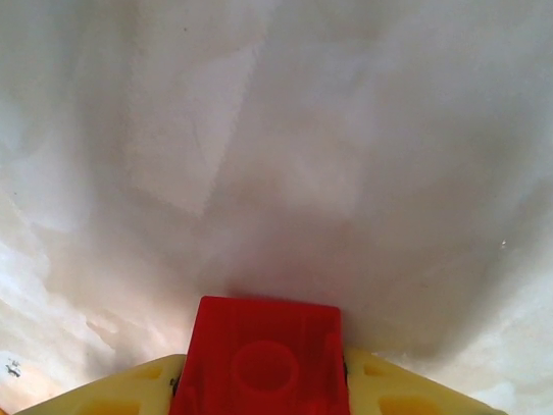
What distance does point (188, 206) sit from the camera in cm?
8.7

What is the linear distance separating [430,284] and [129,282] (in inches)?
2.99

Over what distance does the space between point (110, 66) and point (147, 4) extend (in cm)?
1.4

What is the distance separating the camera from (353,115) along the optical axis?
2.61 inches

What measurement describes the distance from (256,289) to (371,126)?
0.047 metres

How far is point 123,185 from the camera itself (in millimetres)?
89

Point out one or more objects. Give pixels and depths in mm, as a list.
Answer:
- bench [237, 126]: 73 mm
- red brick [262, 381]: 73 mm

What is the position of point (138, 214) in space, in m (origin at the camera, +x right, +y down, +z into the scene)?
(-0.032, 0.002, 0.092)

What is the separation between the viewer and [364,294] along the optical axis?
0.278ft

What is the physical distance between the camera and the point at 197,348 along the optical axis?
0.249 ft

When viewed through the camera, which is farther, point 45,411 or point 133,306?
point 133,306

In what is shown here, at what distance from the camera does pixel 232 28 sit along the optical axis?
6.4 cm

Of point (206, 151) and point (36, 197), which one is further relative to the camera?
point (36, 197)

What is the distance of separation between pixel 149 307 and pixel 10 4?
7.7 centimetres

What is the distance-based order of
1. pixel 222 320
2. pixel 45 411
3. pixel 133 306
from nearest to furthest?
1. pixel 45 411
2. pixel 222 320
3. pixel 133 306

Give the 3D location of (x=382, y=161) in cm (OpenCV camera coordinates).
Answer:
(1.8, -0.8, 6.9)

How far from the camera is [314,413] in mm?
66

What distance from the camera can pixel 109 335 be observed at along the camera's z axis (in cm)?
12.5
